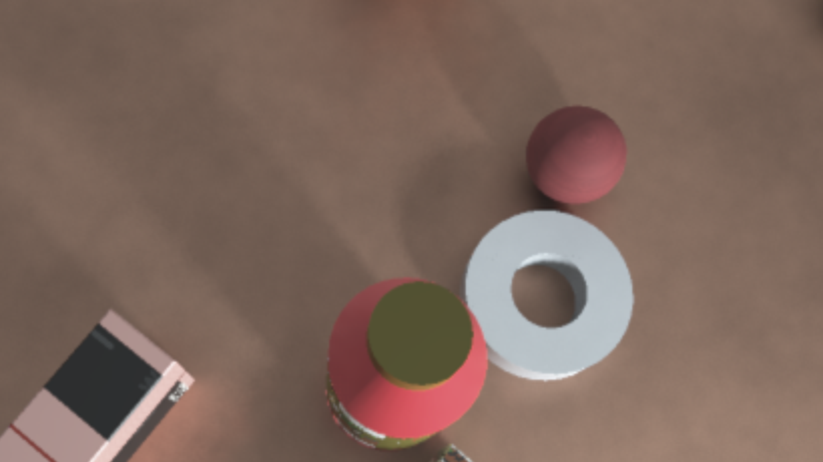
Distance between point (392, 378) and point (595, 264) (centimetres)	16.0
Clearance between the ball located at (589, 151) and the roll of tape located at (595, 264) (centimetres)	0.5
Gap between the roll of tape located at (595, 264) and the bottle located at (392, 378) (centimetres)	1.6
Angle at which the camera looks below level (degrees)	73
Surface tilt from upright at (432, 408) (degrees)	26
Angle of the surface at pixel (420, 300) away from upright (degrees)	90
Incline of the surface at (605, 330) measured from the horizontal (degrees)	0
